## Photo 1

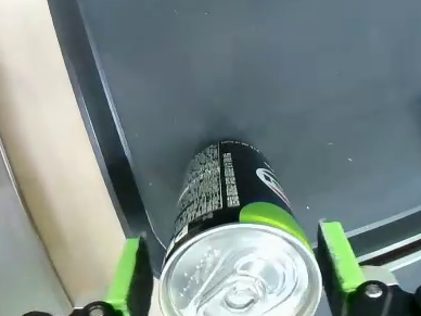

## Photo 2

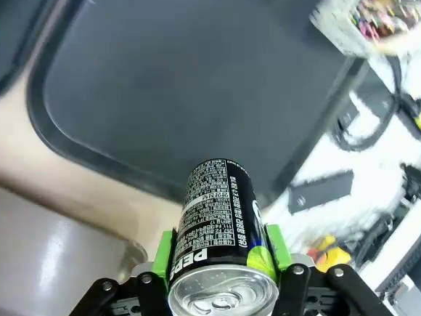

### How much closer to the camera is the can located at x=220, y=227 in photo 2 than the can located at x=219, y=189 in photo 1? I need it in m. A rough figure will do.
0.03 m

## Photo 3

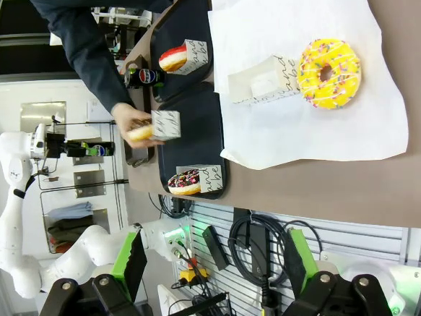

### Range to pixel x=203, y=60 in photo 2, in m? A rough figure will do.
0.21 m

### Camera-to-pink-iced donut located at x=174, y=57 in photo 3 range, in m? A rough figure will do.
0.55 m

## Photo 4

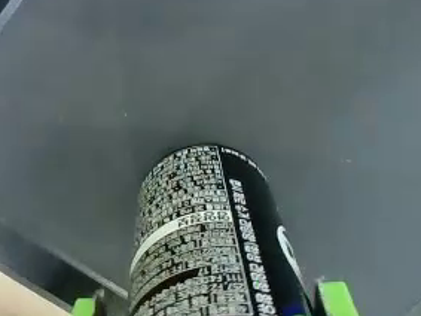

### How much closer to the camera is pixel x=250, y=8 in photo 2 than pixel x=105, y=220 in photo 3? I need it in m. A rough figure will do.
2.98 m

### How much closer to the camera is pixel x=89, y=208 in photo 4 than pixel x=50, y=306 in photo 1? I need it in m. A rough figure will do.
0.04 m

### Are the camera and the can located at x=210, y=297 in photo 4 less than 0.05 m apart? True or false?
false

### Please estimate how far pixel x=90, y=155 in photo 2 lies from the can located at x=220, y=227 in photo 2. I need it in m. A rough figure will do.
0.15 m

